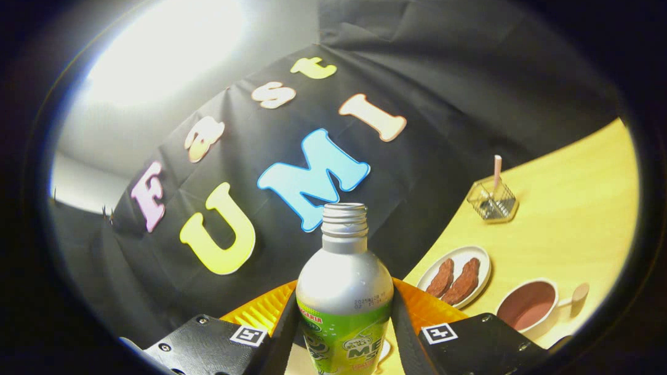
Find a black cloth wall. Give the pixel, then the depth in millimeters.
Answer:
[439,65], 740 millimeters

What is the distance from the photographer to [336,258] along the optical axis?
10.8 cm

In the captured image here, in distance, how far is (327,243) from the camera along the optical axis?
4.43 inches

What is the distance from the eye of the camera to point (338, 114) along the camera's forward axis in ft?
2.633

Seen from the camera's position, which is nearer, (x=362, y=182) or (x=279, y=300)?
(x=279, y=300)

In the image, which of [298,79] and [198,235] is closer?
[198,235]

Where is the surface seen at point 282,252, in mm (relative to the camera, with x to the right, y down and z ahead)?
(-166, 233, 595)

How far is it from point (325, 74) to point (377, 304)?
1137mm

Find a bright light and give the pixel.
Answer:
(168, 40)

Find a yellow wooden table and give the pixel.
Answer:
(573, 217)

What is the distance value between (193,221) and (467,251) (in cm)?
88.7

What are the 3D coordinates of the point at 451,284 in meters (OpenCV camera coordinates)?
(0.250, 0.233, 0.327)

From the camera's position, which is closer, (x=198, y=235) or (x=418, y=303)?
(x=418, y=303)

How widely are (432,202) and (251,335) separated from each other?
721 millimetres

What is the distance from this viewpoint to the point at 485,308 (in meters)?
0.208

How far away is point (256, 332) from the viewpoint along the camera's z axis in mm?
62

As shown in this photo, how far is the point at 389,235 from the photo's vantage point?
62.0 centimetres

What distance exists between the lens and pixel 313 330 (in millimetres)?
96

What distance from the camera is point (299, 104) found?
0.827 metres

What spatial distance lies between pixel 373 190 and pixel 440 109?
1.956ft
